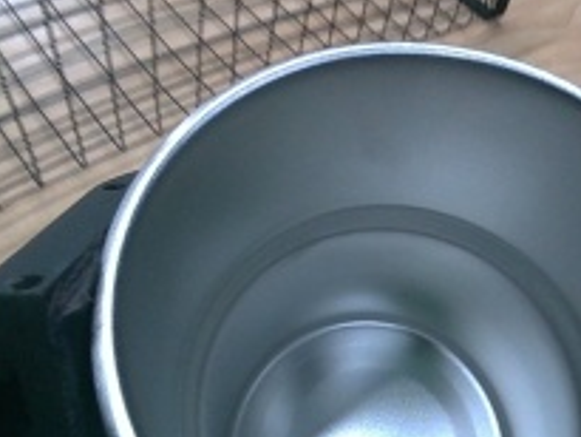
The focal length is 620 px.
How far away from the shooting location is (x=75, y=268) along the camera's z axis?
0.247 ft

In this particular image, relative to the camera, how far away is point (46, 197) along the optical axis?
207 millimetres

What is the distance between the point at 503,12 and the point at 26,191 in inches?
8.24

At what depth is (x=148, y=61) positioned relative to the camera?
245 mm

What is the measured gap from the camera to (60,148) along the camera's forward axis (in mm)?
219

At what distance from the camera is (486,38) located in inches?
10.51

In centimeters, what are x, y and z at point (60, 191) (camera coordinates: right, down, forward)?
(-7.1, -0.9, 20.9)

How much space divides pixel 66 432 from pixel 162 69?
188 millimetres

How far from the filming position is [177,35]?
25.5 centimetres

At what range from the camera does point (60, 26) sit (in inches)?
9.98

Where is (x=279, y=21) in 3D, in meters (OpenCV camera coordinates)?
(-0.004, -0.084, 0.265)

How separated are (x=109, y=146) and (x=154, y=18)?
0.227ft

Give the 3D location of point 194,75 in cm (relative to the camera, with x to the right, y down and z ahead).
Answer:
(-3.5, -5.4, 24.2)

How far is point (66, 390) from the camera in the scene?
7.3cm

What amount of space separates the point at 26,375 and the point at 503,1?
0.844 ft

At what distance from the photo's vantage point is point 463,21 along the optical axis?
27.3cm
